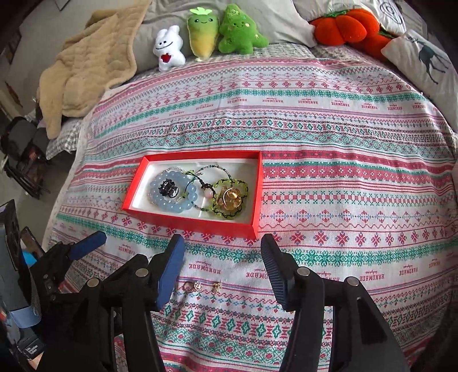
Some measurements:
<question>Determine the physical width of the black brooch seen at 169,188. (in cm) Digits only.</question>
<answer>2.3</answer>
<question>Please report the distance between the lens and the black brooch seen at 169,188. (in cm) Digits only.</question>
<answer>22.3</answer>
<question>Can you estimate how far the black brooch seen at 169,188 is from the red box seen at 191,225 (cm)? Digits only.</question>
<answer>5.8</answer>
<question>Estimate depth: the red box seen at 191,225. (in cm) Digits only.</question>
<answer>20.6</answer>
